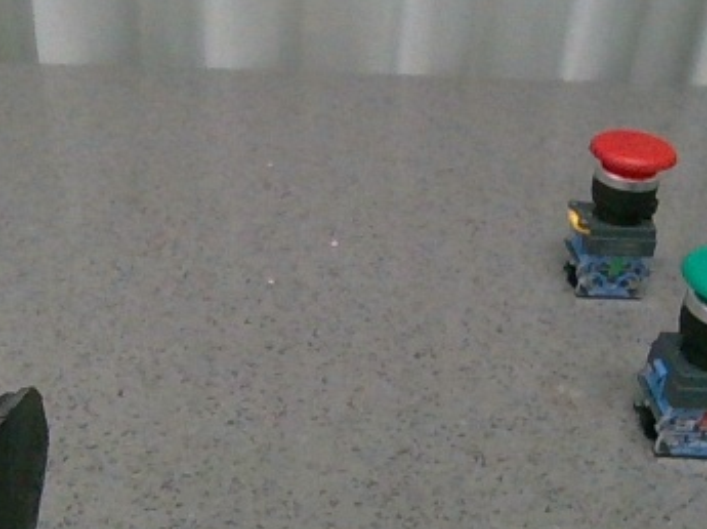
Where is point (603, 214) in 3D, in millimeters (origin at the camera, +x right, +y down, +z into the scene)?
(118, -24, 396)

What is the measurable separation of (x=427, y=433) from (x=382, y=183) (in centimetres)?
22.0

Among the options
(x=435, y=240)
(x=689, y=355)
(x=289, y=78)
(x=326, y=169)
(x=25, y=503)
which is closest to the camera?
(x=25, y=503)

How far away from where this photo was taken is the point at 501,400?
341 millimetres

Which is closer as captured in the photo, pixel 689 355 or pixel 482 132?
pixel 689 355

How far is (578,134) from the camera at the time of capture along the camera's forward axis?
0.601 metres

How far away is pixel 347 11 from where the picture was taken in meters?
0.676

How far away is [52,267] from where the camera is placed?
406 mm

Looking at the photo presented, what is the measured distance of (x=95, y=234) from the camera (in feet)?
1.433

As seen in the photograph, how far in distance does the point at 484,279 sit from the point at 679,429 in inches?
5.15

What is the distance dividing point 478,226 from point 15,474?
398 millimetres

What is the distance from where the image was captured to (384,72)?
27.42 inches

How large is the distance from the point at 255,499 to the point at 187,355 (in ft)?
0.286

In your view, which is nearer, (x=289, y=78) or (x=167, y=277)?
(x=167, y=277)

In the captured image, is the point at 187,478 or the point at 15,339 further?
the point at 15,339

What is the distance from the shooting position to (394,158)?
545 millimetres

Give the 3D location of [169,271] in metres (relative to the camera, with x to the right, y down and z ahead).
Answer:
(-0.093, 0.004, 0.409)

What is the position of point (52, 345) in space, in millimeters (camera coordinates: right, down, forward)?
(-132, 36, 352)

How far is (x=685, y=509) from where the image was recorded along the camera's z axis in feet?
0.977

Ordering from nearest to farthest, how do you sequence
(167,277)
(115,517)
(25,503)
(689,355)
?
(25,503), (115,517), (689,355), (167,277)

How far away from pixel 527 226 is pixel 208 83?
318 mm

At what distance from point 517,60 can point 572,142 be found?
14.6 centimetres

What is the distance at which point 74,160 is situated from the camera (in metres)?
0.516
